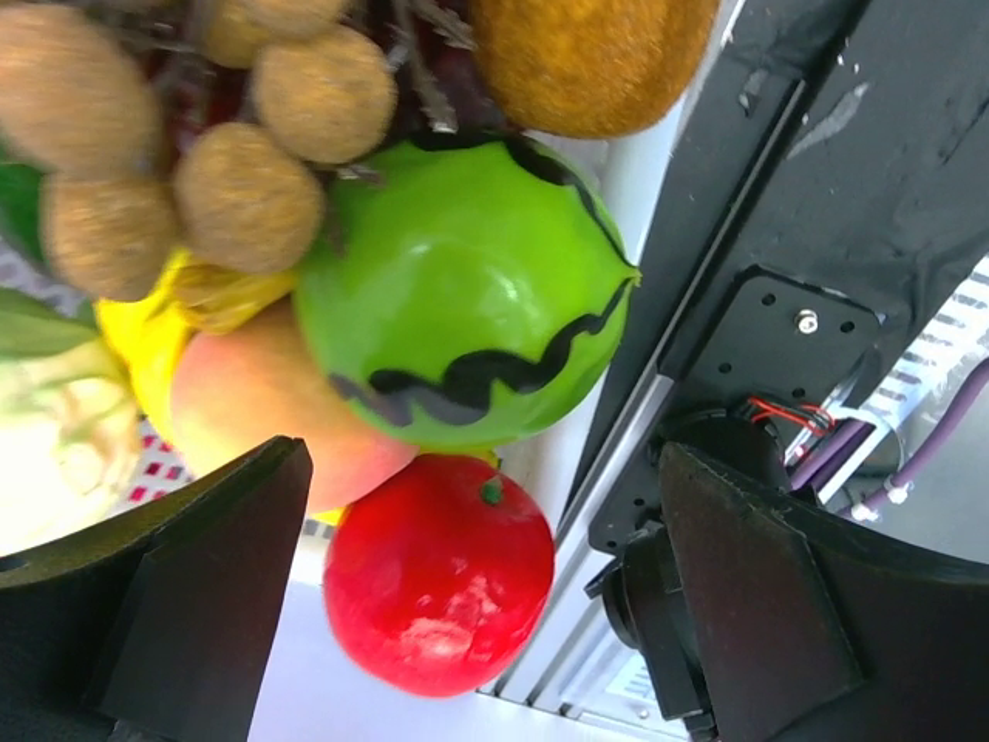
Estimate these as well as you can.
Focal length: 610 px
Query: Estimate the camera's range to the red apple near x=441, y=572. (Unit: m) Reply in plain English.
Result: Roughly 0.178 m.
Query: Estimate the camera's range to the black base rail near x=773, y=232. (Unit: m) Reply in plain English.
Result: Roughly 0.265 m.
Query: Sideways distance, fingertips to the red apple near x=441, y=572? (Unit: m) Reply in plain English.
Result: Best guess: 0.013 m left.
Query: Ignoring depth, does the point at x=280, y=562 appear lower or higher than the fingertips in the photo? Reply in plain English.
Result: The point at x=280, y=562 is lower in the photo.
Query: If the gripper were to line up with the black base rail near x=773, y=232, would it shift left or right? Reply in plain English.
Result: Should be right.
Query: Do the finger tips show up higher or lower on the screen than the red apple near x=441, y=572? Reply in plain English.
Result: In the picture, the finger tips appear higher than the red apple near x=441, y=572.
